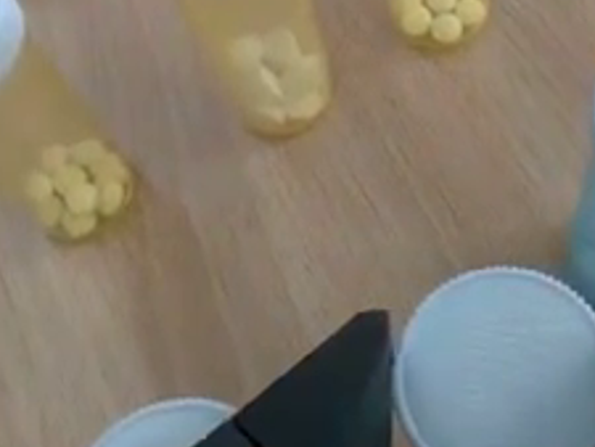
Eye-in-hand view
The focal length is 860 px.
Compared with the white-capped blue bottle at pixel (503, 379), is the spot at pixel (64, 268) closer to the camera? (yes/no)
no

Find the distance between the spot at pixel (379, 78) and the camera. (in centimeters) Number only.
18.4

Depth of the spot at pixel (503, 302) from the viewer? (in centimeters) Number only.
9.8

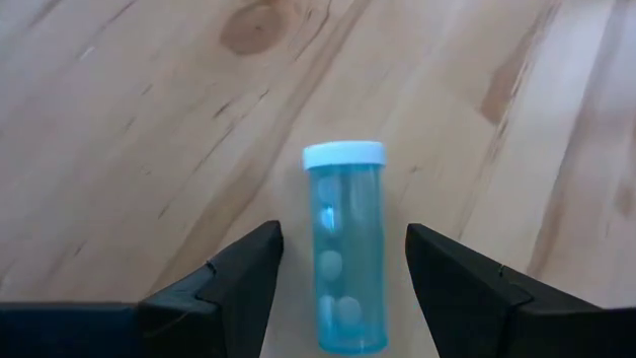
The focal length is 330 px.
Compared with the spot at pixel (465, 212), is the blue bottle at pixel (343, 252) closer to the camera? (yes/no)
yes

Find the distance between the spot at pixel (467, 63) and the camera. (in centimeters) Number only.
15.7

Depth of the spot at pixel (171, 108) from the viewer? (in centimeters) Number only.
10.8

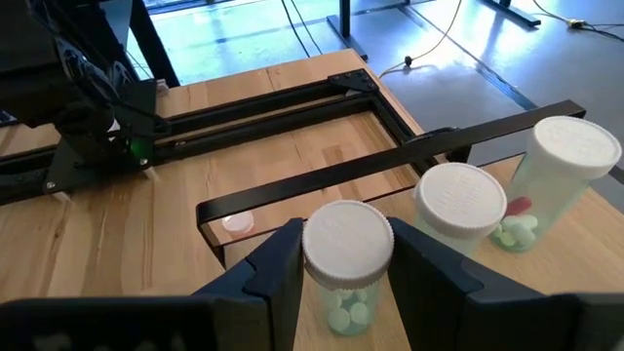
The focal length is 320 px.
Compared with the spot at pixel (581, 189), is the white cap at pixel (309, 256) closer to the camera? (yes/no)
yes

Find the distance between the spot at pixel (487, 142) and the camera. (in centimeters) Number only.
16.6

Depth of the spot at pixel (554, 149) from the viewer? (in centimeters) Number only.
10.8

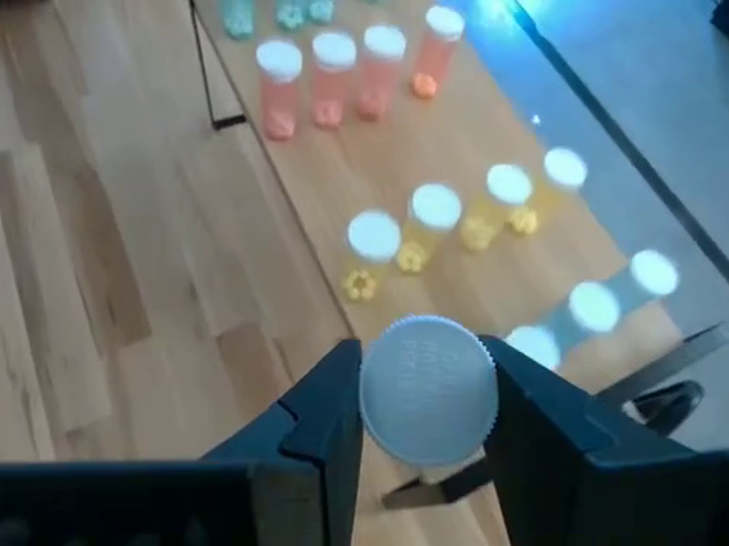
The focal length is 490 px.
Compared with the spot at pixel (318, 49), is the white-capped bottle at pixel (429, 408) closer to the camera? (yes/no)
yes

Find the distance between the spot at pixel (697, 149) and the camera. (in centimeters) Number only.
188.4

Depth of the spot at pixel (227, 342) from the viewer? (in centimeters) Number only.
41.4

